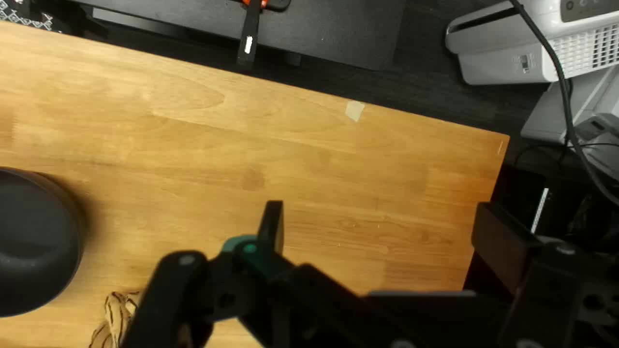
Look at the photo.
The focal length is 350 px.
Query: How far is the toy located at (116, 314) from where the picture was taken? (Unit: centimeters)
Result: 42.7 cm
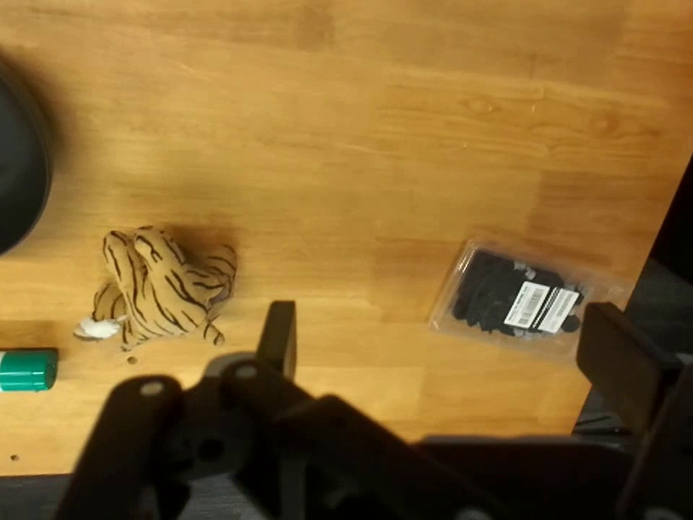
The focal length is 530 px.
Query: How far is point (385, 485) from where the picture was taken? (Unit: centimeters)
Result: 7.6 cm
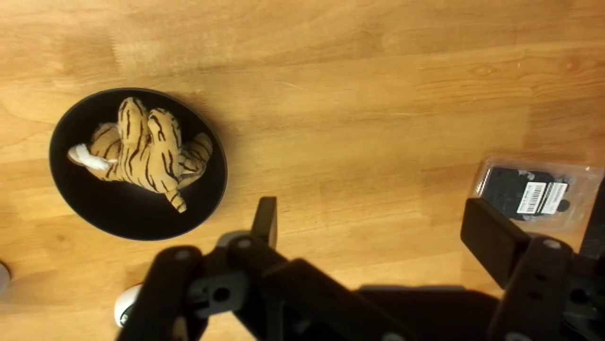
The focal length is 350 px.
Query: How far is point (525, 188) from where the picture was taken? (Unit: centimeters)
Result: 49.6 cm
